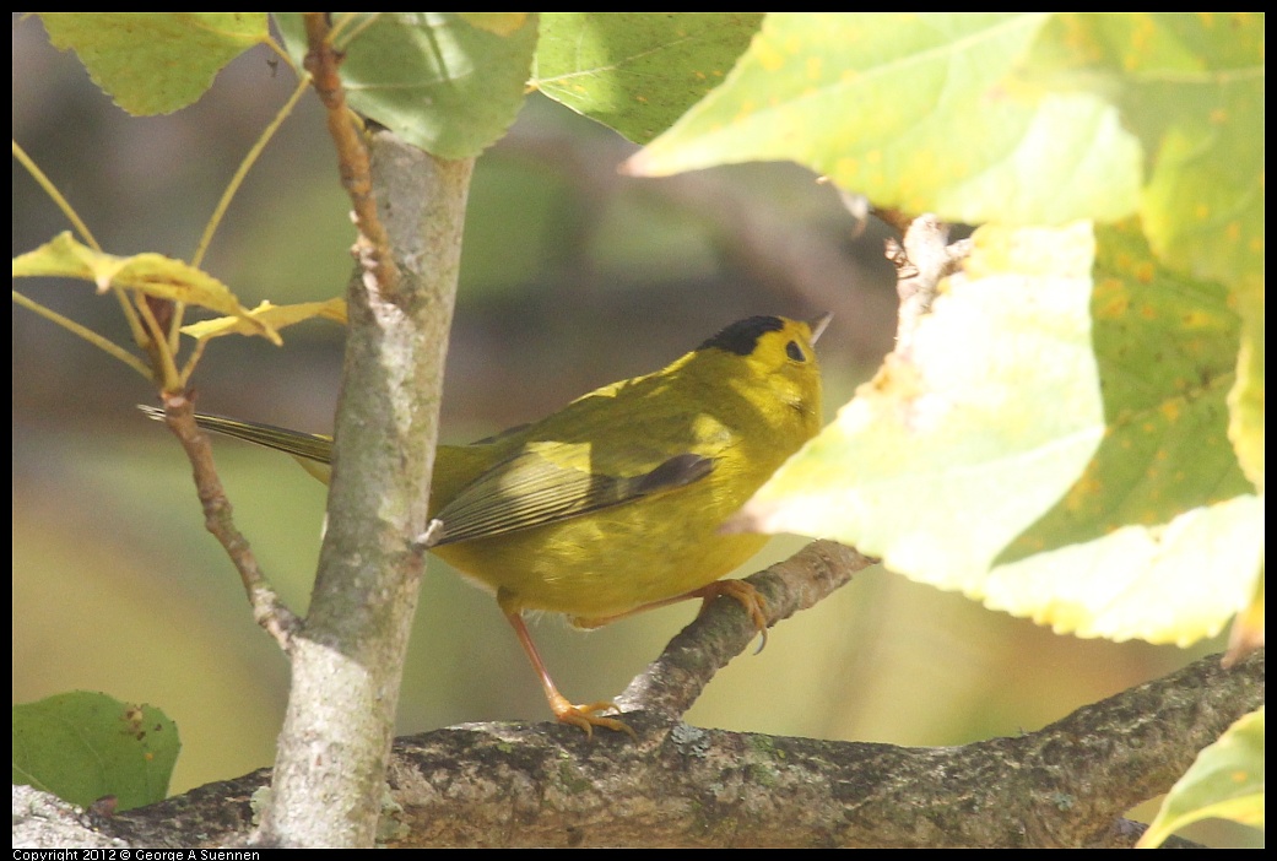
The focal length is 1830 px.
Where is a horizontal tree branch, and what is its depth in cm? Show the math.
Location: (756, 780)
Edge pixels: (14, 834), (1256, 700)
Apparent size = sqrt((1256 - 14)^2 + (834 - 700)^2) = 1249 px
Real size ≈ 19.9 cm
Distance = focal length * real size / apparent size = 1830 * 19.9 / 1249 = 29.2 cm
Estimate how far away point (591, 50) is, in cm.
25.5
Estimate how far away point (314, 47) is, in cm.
21.7
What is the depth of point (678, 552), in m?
0.380
